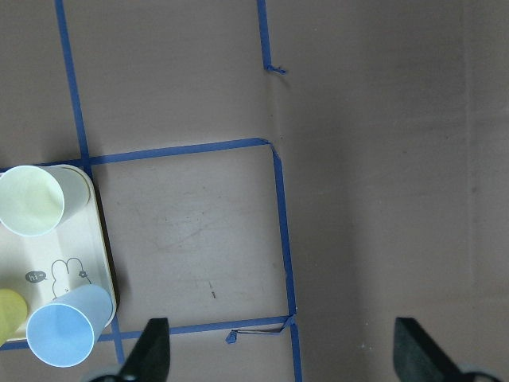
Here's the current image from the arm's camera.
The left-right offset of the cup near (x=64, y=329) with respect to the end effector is 25.6cm left.
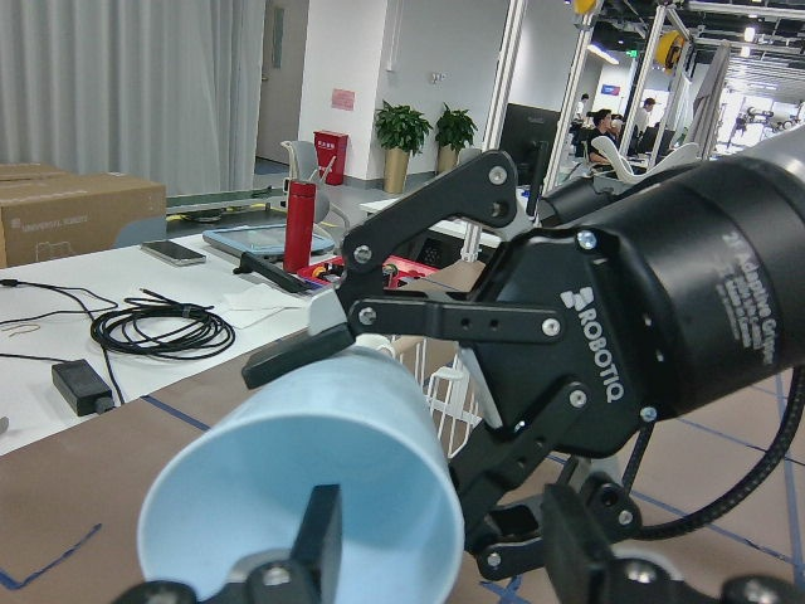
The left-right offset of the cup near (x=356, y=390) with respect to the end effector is 2.5cm left.
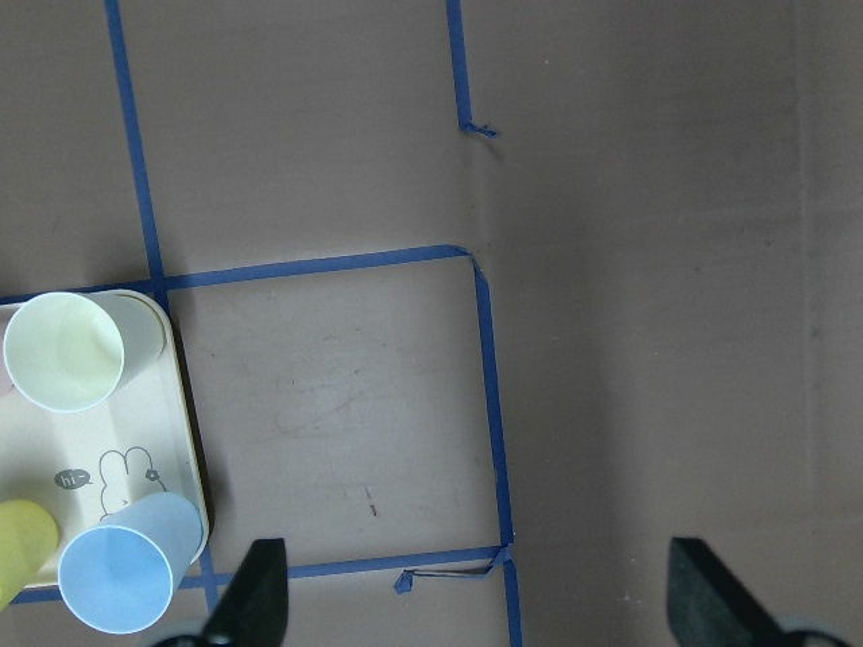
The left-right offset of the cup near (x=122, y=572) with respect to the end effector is 24.6cm left.
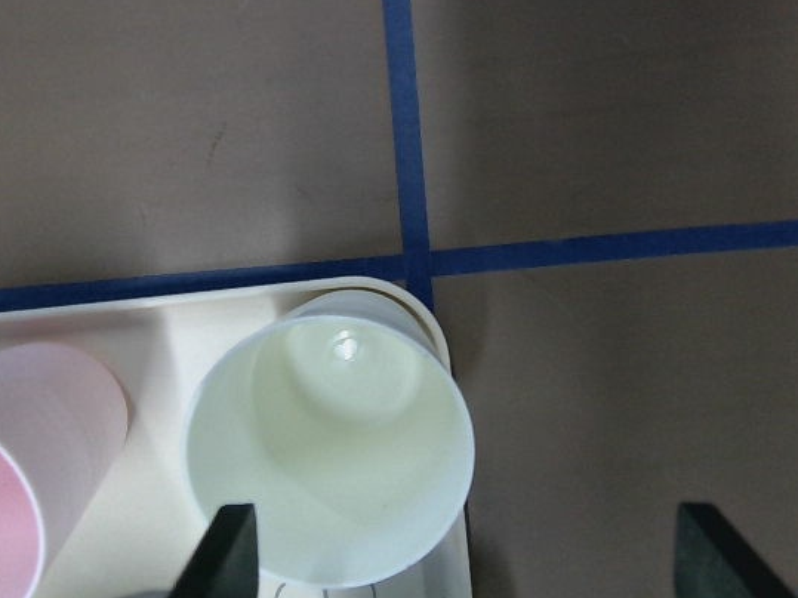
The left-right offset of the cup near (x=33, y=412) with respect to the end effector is 12.6cm left.
